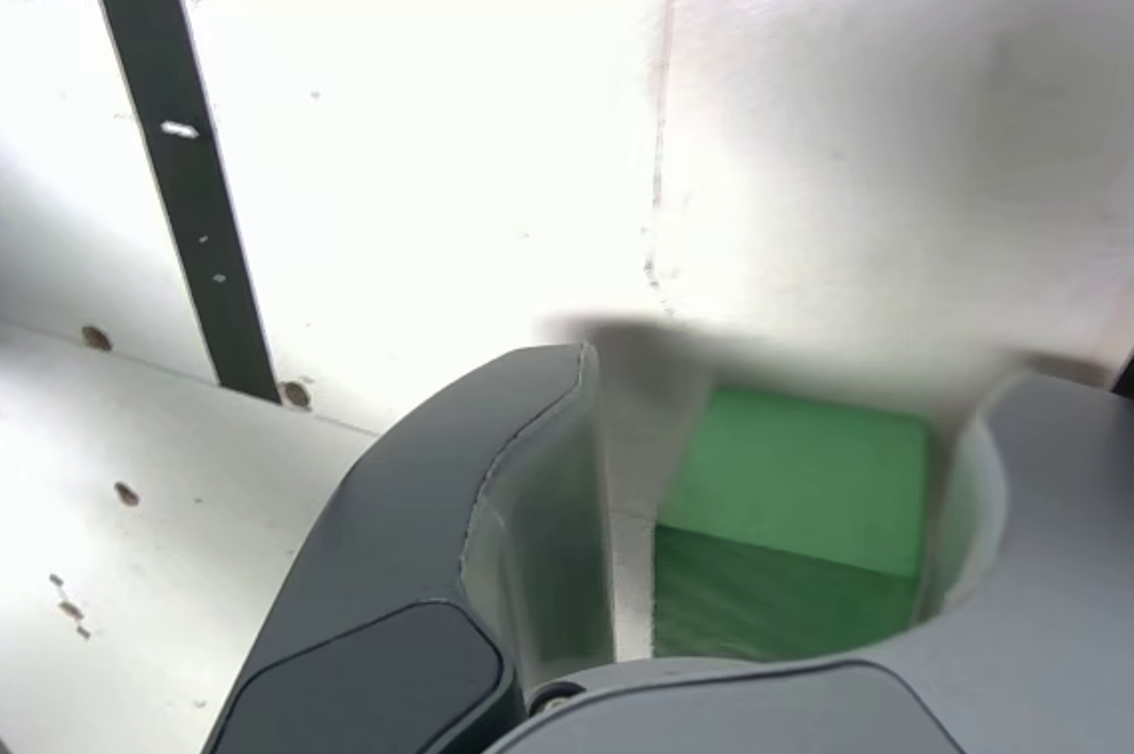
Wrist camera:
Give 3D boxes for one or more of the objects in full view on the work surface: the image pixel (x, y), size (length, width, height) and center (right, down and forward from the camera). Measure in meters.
- green block: [841, 485], [0.038, 0.003, 0.037], [0.040, 0.014, 0.128] m

